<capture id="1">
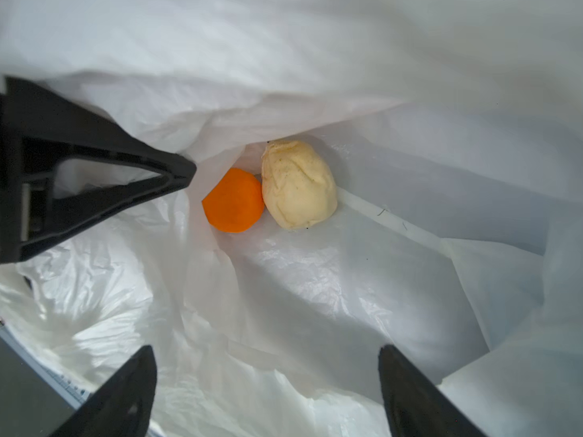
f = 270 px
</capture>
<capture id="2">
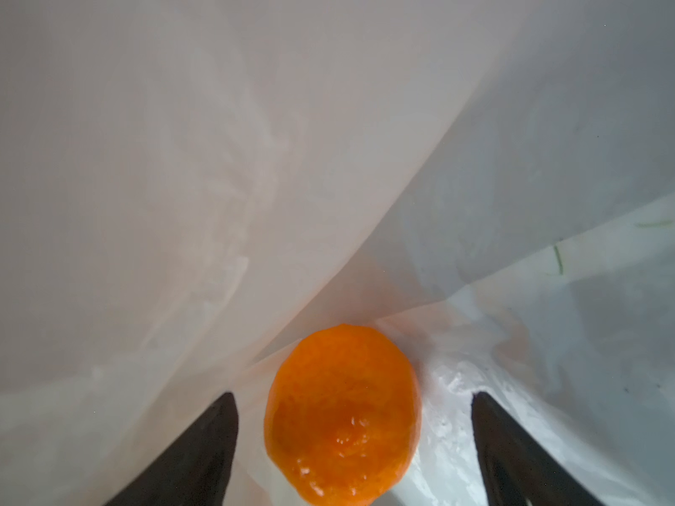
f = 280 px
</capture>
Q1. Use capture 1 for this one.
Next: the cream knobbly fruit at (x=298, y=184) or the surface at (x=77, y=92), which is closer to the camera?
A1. the surface at (x=77, y=92)

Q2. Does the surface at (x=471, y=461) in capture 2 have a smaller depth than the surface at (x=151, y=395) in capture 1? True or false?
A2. false

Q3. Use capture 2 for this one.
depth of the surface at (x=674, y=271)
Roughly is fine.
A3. 0.08 metres

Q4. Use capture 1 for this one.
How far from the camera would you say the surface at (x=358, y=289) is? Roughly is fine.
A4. 0.27 metres

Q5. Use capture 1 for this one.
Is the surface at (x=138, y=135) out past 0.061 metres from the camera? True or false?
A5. true

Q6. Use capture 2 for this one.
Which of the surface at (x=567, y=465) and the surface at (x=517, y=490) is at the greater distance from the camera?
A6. the surface at (x=567, y=465)

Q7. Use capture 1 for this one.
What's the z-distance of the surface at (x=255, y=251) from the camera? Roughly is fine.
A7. 0.28 metres

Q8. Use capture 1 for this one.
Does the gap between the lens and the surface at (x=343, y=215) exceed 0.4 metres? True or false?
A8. false

